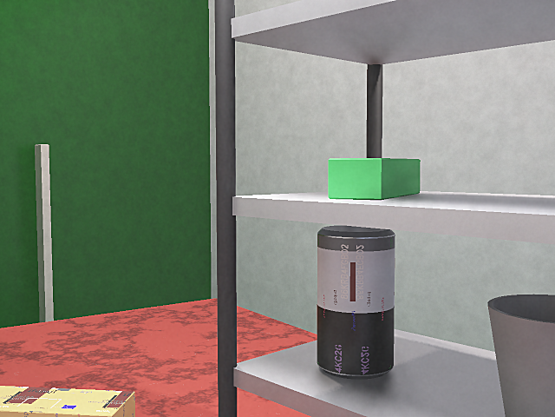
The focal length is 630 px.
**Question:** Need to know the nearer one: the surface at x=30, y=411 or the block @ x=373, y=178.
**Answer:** The block @ x=373, y=178 is closest.

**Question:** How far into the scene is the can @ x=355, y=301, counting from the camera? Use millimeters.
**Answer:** Looks like 508 millimetres.

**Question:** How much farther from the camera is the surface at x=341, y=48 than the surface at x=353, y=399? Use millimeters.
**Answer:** Looks like 100 millimetres.

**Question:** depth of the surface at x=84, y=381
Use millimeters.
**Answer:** It's 986 millimetres away.

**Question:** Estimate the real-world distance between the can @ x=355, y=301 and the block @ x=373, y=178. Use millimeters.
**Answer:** That's roughly 102 millimetres.

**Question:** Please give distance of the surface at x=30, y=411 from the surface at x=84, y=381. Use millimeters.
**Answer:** About 304 millimetres.

